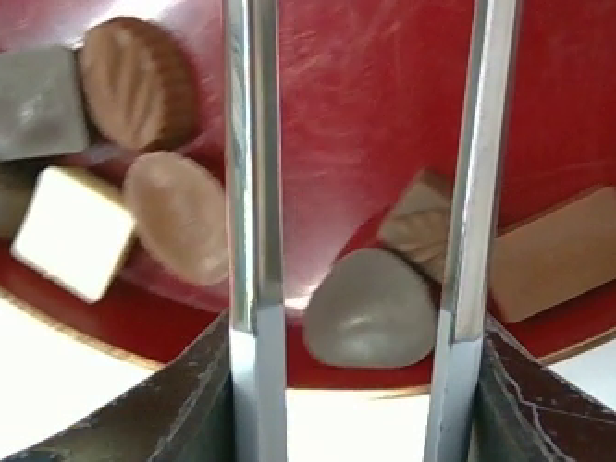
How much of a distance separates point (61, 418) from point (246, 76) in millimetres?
184

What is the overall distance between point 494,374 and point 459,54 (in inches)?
4.49

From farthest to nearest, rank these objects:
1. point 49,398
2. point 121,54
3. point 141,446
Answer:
point 49,398, point 121,54, point 141,446

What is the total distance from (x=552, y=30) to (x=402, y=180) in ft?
0.172

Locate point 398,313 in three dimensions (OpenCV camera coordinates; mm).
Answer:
(23, 20, 195)

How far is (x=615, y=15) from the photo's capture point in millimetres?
186

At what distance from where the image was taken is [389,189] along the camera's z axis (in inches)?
8.15

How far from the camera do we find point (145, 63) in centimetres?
20.1

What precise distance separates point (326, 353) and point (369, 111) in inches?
2.46

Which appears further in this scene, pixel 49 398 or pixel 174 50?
pixel 49 398

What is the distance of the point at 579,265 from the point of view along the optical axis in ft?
0.609

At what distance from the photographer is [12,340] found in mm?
247

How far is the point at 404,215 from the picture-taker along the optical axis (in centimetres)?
19.4

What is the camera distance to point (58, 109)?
20.5cm

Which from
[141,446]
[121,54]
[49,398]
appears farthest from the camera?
[49,398]

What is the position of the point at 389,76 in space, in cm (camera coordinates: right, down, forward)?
(2.1, -3.9, 20.1)

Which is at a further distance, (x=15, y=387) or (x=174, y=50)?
(x=15, y=387)

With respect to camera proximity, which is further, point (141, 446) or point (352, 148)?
point (352, 148)

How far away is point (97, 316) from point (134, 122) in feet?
0.172

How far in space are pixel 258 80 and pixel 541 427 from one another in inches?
2.00

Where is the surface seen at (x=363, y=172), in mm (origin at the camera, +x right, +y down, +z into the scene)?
(15, -15, 208)

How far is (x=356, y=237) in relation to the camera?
0.212m

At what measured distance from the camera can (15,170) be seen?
0.700 ft
